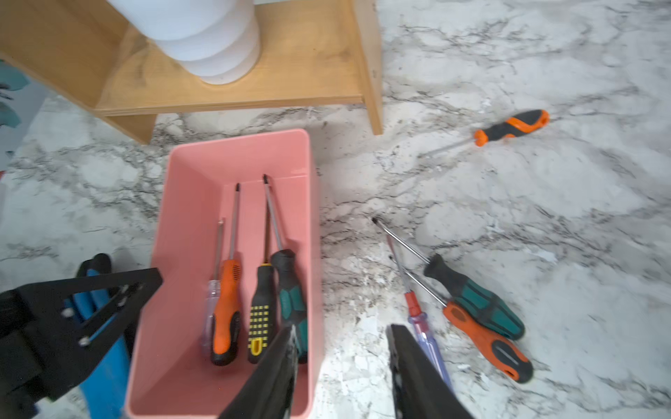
1. what sideways move puts the gripper in line with the orange-black screwdriver located at [511, 129] in centimetres?
right 20.5 cm
2. If the end effector travels 5 cm straight along where it's pointed, does it stop short of the teal screwdriver located at [475, 296]? Yes or no?
yes
3. right of the claw: the teal screwdriver located at [475, 296]? Yes or no?
yes
4. How far above or below the gripper's pointing line does the orange-black screwdriver located at [511, 129] sit in the in-hand camera in centimetres?
up 4.3 cm
5. What's the lateral misalignment of the orange screwdriver located at [486, 341] relative to the jaws in centimetres?
right 13.9 cm
